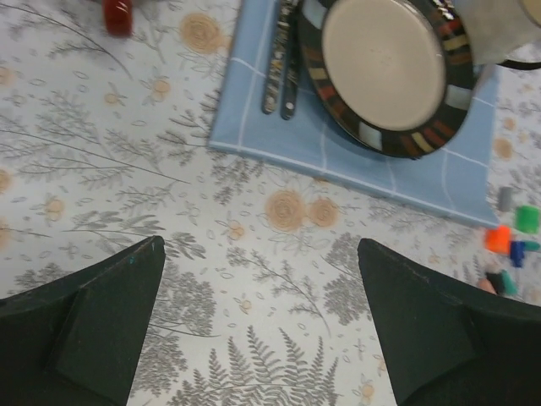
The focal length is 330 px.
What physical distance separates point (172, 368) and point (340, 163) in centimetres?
23.6

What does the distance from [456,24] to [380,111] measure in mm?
149

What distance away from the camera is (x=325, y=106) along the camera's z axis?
0.310m

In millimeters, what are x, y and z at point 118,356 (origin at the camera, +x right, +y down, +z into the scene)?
(-46, 48, 105)

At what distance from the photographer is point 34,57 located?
25.7 cm

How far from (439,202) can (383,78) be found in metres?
0.148

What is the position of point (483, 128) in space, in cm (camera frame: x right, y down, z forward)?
(27.8, -9.8, 41.4)

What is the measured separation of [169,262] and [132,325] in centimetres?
16.5

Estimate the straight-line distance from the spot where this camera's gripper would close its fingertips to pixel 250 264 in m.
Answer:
0.155

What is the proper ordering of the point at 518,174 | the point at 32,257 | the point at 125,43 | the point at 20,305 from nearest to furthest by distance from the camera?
the point at 20,305 → the point at 32,257 → the point at 125,43 → the point at 518,174

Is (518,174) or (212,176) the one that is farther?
(518,174)

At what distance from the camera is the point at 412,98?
36.5cm

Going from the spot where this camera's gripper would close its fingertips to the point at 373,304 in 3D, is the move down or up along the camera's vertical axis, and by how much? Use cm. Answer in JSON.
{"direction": "down", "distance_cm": 2.1}

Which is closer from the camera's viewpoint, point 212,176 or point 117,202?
point 117,202

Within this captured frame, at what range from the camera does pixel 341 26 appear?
0.341 m

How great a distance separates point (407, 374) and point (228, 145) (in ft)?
0.753

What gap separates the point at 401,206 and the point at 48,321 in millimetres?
353

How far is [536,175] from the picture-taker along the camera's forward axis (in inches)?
17.41

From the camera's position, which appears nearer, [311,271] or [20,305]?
[20,305]

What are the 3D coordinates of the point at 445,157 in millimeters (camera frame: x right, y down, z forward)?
(215, -57, 388)

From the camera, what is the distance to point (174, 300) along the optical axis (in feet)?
0.903

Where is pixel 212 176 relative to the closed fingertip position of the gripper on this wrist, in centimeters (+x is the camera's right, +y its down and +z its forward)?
(-4.4, -4.4, 14.6)

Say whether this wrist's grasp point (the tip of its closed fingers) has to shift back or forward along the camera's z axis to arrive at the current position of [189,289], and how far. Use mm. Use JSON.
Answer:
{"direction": "forward", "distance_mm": 131}

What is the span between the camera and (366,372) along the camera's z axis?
1.078ft

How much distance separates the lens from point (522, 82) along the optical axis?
1.477 ft

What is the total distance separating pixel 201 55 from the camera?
0.303m

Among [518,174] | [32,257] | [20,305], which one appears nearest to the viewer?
[20,305]
